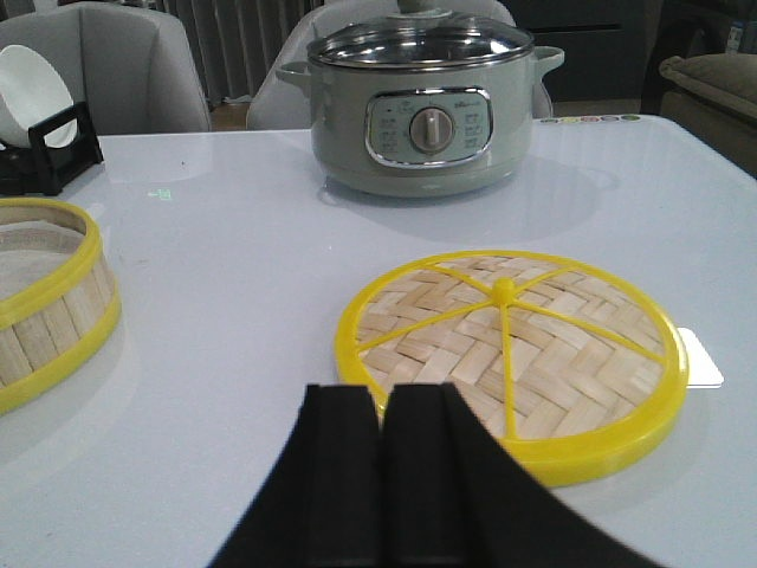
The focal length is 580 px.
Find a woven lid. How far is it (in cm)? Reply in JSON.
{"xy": [561, 355], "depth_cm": 33.7}
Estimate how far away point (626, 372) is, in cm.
33.3
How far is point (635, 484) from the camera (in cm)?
29.3
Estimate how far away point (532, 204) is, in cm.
59.3
